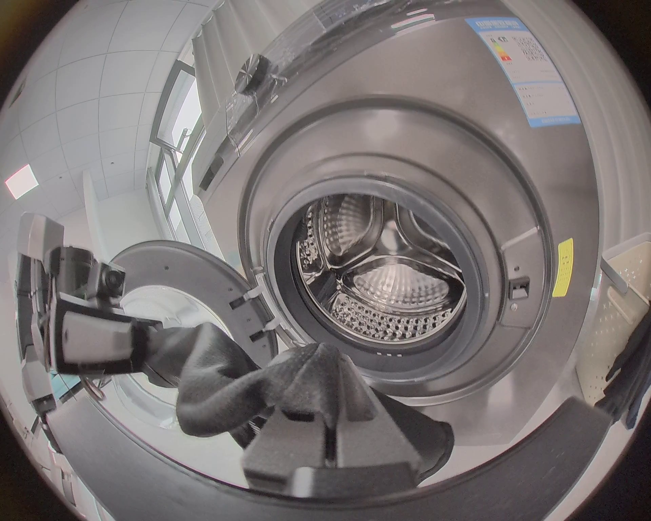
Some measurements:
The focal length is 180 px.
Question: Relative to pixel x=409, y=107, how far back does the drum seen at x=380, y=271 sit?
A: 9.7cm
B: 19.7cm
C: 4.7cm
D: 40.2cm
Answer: D

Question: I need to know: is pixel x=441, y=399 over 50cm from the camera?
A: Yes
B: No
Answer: B

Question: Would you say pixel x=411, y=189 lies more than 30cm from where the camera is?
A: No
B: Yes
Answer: A

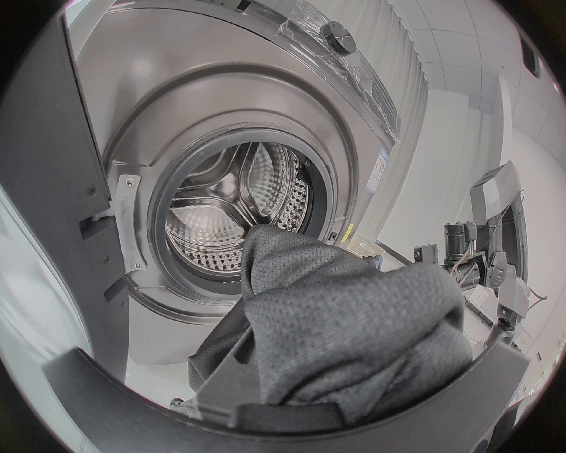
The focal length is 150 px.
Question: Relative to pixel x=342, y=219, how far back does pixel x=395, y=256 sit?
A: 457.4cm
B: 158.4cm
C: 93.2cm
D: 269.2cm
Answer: B

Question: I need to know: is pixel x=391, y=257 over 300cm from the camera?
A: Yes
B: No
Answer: B

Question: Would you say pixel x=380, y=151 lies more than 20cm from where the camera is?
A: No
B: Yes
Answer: B

